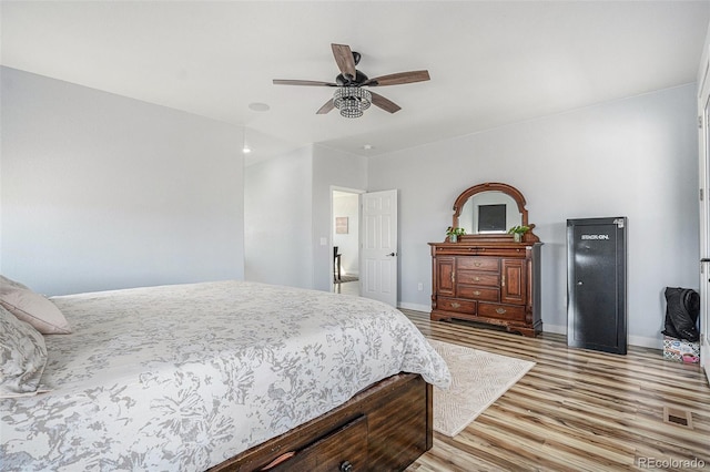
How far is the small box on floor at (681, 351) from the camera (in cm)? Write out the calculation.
Opposite edges: (662, 347), (700, 354)
Actual size ≈ 34.2 cm
Size in pixels = √((700 − 662)² + (354 − 347)²) = 39 px
Focal length ≈ 340 px
Depth = focal length × actual size / size in pixels = 340 × 34.2 / 39 = 298.2 cm
